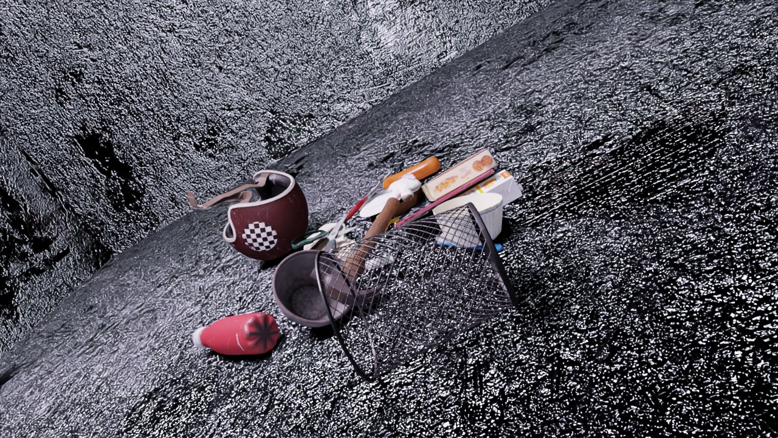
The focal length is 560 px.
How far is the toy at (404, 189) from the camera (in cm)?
126.0
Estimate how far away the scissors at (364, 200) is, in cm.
137.5
